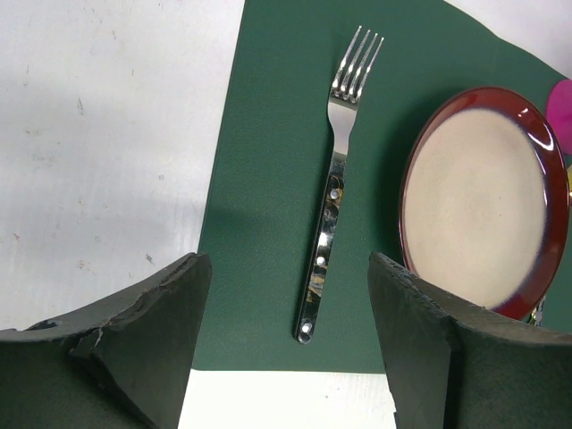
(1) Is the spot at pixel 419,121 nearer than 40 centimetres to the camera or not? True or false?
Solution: true
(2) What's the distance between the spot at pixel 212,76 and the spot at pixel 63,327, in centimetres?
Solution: 18.1 centimetres
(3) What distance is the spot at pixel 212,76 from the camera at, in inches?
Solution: 8.4 inches
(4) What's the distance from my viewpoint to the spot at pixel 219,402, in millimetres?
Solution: 223 millimetres
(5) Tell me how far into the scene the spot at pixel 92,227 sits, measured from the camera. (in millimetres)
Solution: 191 millimetres
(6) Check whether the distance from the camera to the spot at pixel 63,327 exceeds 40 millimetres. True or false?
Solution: true
